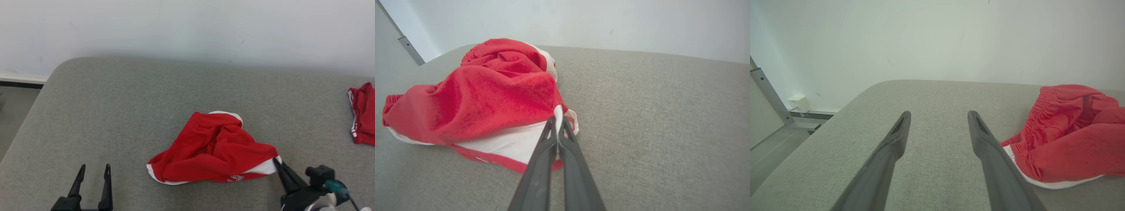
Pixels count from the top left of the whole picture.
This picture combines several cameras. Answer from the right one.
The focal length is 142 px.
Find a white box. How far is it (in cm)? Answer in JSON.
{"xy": [798, 103], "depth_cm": 79.9}
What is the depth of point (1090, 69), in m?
0.568
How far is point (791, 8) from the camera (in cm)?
57.1
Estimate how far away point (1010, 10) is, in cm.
50.2
